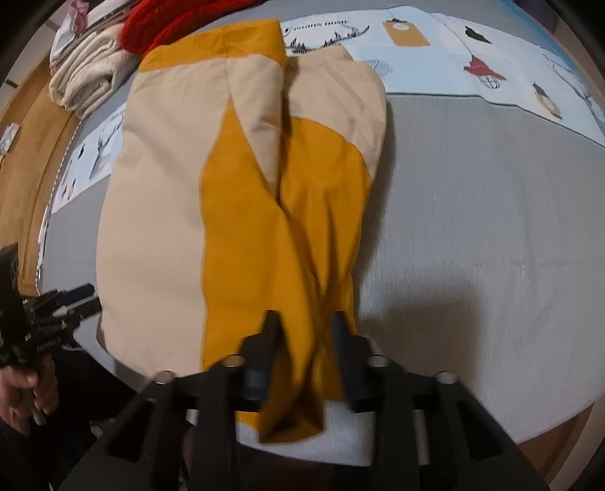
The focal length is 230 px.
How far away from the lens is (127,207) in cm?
19.0

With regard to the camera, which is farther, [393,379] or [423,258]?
[423,258]

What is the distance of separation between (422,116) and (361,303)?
0.21 m

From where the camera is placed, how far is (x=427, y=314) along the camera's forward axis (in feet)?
0.55

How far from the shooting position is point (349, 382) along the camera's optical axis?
0.222 feet

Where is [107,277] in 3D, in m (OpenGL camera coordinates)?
(-0.214, -0.023, -0.187)

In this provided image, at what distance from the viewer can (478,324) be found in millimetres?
153

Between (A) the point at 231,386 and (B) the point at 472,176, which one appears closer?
(A) the point at 231,386

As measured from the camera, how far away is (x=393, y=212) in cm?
19.1

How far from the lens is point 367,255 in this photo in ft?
0.63

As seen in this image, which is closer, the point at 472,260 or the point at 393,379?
the point at 393,379

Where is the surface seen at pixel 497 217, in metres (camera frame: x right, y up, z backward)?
(0.182, 0.036, -0.161)

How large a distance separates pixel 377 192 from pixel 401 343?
0.435 feet

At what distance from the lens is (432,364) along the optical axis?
15.9 cm

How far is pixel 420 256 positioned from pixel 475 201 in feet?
0.26

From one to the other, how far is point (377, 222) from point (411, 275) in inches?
2.14

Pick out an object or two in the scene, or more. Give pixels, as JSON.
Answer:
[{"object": "red blanket", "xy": [163, 22]}]

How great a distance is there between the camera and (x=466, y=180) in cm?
17.5
